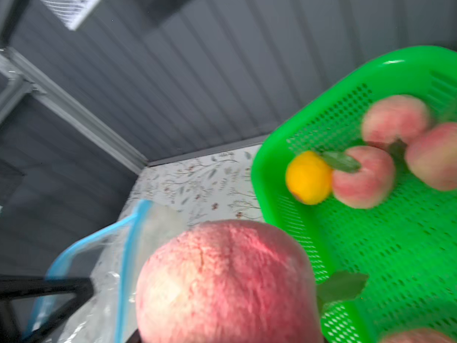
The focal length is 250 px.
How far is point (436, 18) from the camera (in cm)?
30.7
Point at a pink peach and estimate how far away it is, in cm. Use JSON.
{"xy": [361, 189], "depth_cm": 29.8}
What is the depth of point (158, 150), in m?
0.787
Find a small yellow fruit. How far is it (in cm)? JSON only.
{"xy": [309, 173], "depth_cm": 33.6}
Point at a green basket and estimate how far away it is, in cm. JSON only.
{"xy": [443, 249], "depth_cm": 27.2}
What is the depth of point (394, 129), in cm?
30.6
